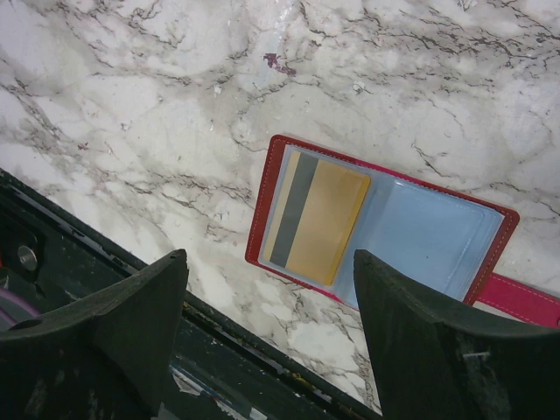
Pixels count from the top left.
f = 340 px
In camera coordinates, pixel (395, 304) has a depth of 3.7 in.
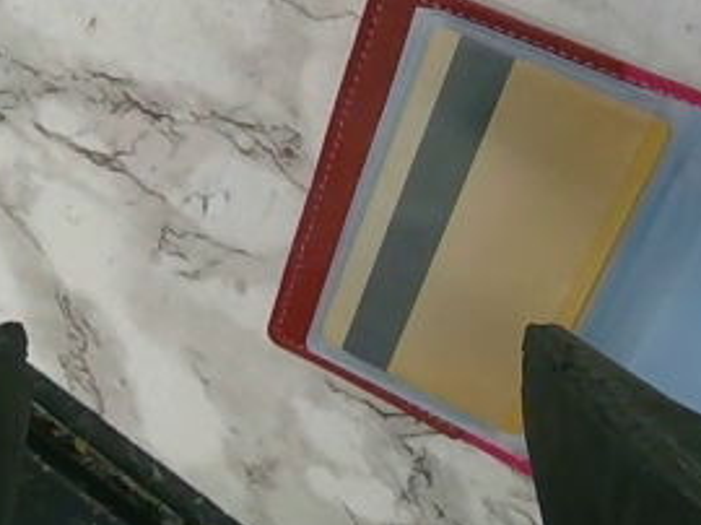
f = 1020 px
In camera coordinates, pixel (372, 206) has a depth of 9.6 in.
